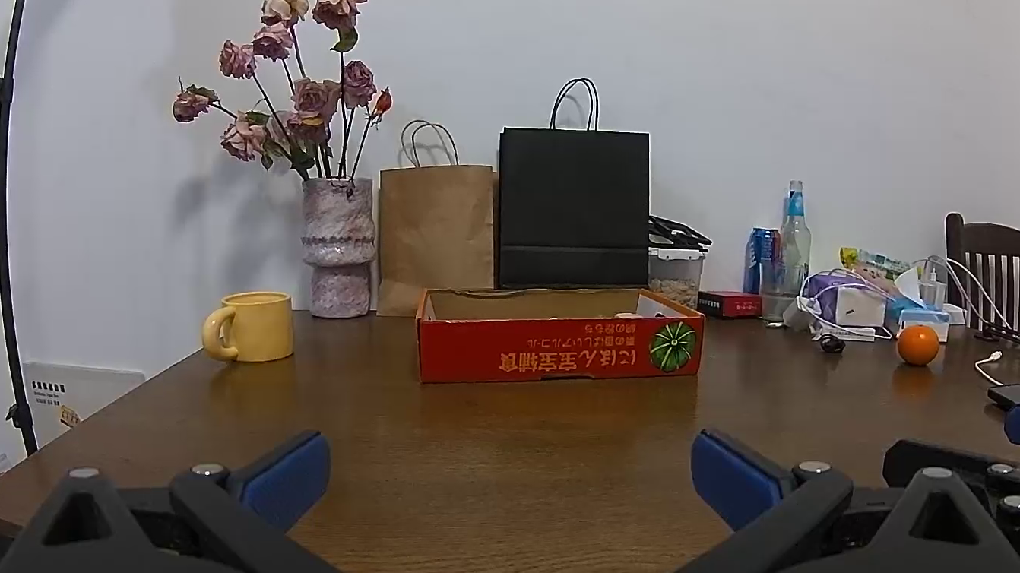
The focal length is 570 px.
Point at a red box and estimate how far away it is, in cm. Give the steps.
Location: (538, 333)
Endpoints: (418, 336), (702, 334)
Span in pixels = √((702 − 418)² + (336 − 334)²) = 284 px
Real span ≈ 32.3 cm
Depth = focal length × real span ÷ span in pixels = 570 × 32.3 ÷ 284 = 64.8 cm
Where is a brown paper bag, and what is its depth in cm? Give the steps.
Location: (437, 210)
Endpoints: (378, 218), (492, 219)
Span in pixels = √((492 − 378)² + (219 − 218)²) = 114 px
Real span ≈ 20.9 cm
Depth = focal length × real span ÷ span in pixels = 570 × 20.9 ÷ 114 = 104.5 cm
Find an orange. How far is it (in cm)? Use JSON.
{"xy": [918, 344], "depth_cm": 63.9}
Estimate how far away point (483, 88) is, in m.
1.005
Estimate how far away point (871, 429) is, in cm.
45.3
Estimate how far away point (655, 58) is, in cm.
101.0
